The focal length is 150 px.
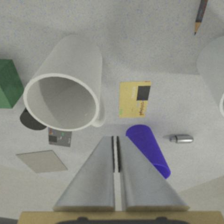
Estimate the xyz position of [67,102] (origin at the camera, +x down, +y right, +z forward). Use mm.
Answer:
(-13, -62, 205)

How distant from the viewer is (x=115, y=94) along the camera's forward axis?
0.911ft

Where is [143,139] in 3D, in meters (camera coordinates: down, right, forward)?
(0.053, 0.061, 0.297)

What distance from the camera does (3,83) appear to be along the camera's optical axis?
210 mm

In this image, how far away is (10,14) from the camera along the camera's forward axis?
0.623 feet

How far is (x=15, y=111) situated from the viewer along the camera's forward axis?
0.301 m

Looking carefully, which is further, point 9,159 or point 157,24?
point 9,159

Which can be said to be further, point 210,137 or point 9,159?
point 9,159

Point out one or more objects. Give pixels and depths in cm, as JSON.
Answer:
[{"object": "plug", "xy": [181, 139], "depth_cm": 34.7}, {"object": "mug", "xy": [65, 94], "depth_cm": 21.6}, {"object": "cup", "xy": [149, 147], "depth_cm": 27.9}, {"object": "card", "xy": [133, 98], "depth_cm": 28.5}, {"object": "tile", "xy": [42, 161], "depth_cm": 42.8}]

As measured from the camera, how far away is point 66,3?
0.606 ft

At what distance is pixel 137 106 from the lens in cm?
29.8

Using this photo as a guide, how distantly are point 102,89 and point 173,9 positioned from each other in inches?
5.97

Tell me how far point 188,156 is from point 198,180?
178mm

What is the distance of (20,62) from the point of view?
0.764 ft

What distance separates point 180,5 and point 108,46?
0.332 ft

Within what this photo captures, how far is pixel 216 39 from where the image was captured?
21.6 centimetres

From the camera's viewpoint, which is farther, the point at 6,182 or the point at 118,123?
the point at 6,182

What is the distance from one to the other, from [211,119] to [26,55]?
37.1 cm
